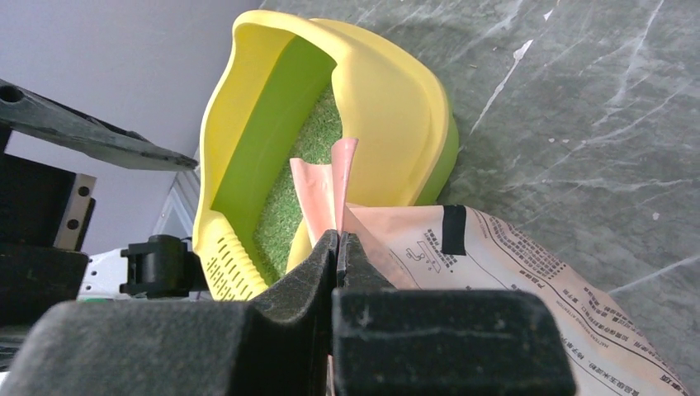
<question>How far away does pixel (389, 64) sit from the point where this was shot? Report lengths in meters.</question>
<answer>0.281 m.</answer>
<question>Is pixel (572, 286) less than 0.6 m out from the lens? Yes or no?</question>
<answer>Yes.</answer>
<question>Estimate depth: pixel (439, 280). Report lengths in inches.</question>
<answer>9.0 in.</answer>
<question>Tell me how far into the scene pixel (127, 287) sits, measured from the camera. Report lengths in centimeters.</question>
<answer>45.6 cm.</answer>
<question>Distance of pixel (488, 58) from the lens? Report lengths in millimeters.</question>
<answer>353 mm.</answer>
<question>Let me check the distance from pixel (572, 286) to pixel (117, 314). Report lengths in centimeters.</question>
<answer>28.3 cm.</answer>
